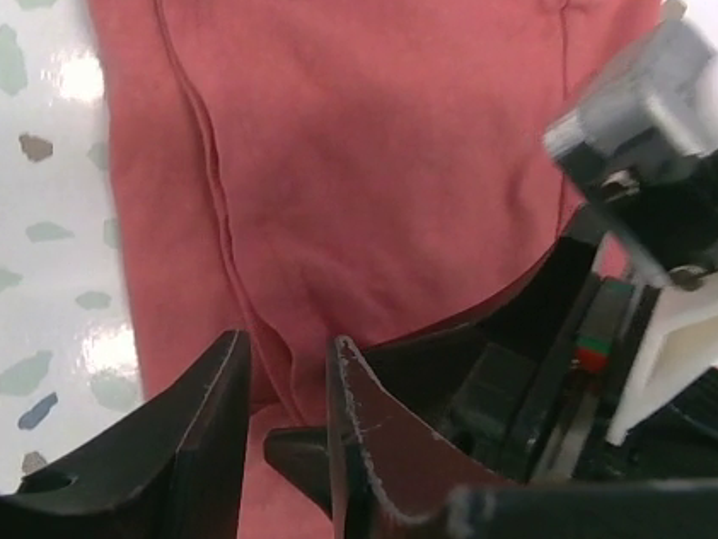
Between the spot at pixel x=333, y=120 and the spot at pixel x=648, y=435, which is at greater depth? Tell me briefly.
That would be the spot at pixel x=333, y=120.
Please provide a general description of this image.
Black gripper jaws and another dark mechanical device with grey parts are positioned over a folded reddish cloth lying on a pale, speckled surface.
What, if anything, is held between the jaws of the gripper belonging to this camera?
Nothing clearly visible
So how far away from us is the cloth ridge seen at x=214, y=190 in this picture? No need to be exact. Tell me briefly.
The cloth ridge seen at x=214, y=190 sits about 0.24 m away.
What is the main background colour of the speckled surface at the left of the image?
White
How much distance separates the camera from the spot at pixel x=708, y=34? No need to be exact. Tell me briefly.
About 0.33 m.
